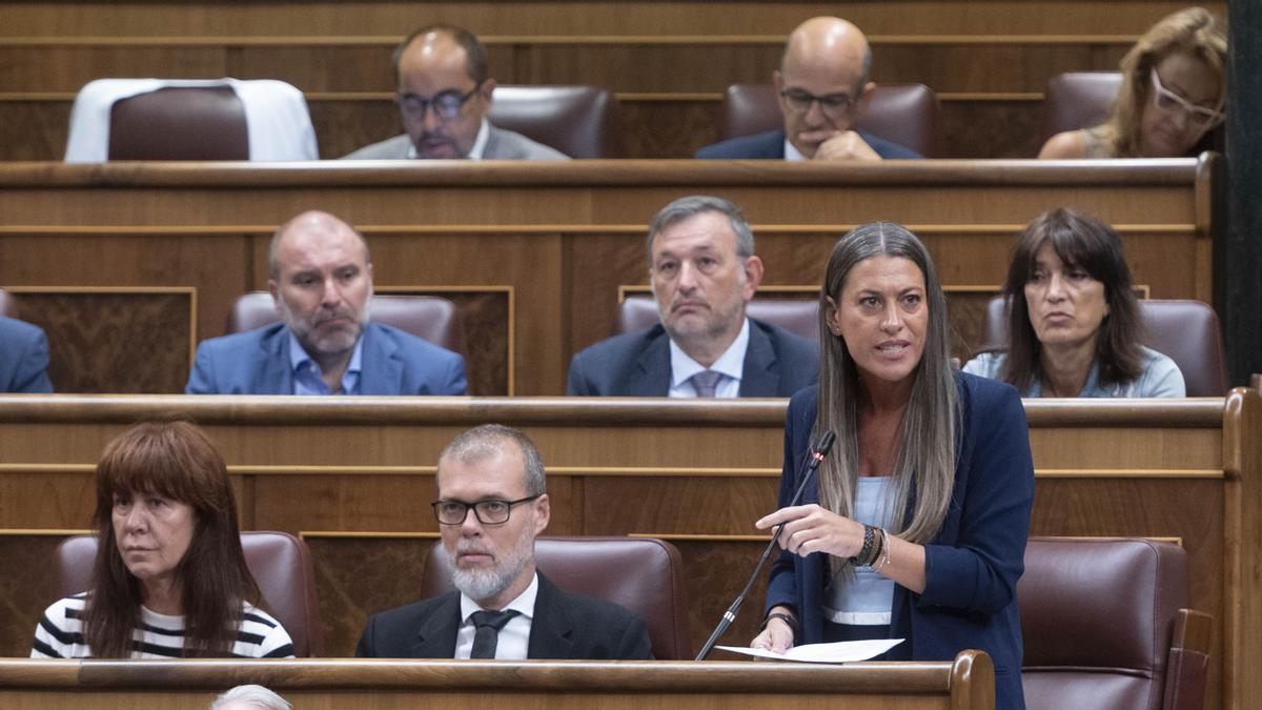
The photo places the navy blue blazer at column 953, row 552 at a depth of 359 cm.
The microphone at column 771, row 545 appears at a camera distance of 350 cm.
The black eyeglasses at column 480, row 510 have a depth from the camera of 404 cm.
Along the camera's viewing axis, the woman speaking at microphone at column 902, row 477 is 368 cm out.
